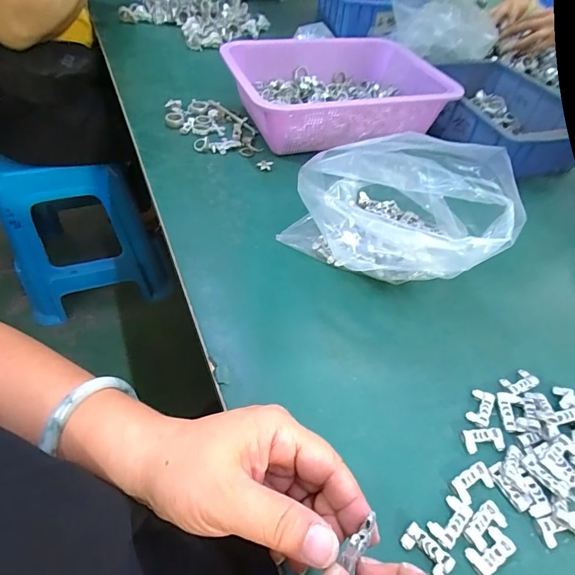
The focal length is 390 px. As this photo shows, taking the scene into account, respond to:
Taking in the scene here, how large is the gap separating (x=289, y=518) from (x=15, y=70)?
2.858ft

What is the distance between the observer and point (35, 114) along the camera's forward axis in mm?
811

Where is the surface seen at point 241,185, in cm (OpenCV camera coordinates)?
(-5.7, -12.7, 48.7)

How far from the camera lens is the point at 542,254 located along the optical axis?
45.2 centimetres

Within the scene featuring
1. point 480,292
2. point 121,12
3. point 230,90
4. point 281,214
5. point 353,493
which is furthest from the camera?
point 121,12

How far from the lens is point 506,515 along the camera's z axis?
259 millimetres

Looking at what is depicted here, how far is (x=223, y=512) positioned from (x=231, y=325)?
0.185 metres

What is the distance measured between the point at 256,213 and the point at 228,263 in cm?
8.9

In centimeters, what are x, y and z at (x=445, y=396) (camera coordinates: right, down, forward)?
(12.8, 8.8, 31.5)

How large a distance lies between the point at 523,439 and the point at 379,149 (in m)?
0.271

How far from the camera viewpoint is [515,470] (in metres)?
0.273

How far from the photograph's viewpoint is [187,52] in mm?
768

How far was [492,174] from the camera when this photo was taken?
0.322 meters

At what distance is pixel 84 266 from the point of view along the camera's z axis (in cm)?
108.6

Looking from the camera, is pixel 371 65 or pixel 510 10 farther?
pixel 510 10

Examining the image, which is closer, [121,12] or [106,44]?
[106,44]

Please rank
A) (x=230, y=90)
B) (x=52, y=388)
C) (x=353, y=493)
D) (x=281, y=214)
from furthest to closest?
(x=230, y=90)
(x=281, y=214)
(x=52, y=388)
(x=353, y=493)

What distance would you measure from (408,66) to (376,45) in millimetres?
63

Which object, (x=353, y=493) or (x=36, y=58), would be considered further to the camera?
(x=36, y=58)

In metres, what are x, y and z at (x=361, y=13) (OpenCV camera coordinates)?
(0.156, -0.576, 0.818)

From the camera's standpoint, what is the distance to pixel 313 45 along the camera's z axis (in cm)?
62.0

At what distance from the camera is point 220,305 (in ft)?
1.174

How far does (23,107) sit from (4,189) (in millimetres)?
218
